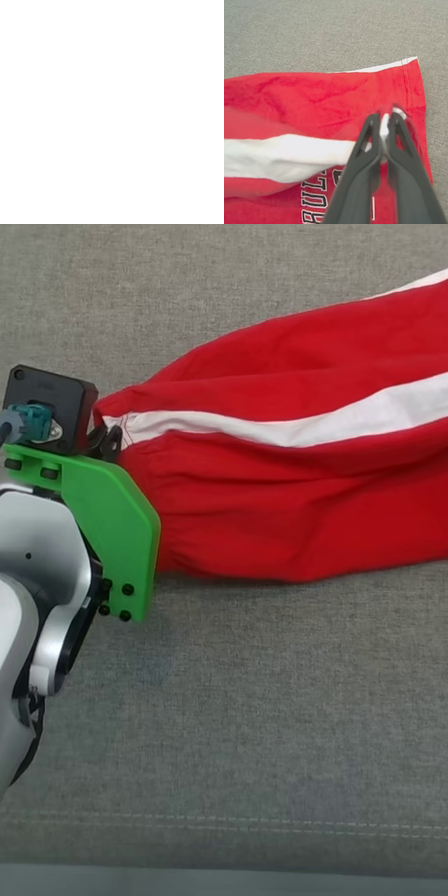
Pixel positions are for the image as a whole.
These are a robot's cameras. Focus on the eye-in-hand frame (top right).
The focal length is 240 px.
> Estimate the real-world distance between the spot at (256, 60) and the spot at (434, 154). Tell me briefly.
Estimated: 24.5 cm.
> From the camera, how far is the spot at (354, 28)? Answer in a sentence.
It's about 30.8 cm away.
> How far from the camera would you say the spot at (434, 154) is? Tell me briefly.
About 20.9 cm.
> Let me know the depth of the spot at (229, 143). Tell me briefly.
Close to 18.5 cm.
> Find which of the spot at (285, 202) and the spot at (256, 60) lies farther from the camera. Answer in a sentence.
The spot at (256, 60) sits farther back.
> What is the distance between the camera and the spot at (297, 154)? Tell me briefly.
About 16.3 cm from the camera.
> Distance of the spot at (306, 213) from the lens? Tell me briefly.
Maybe 19.7 cm.
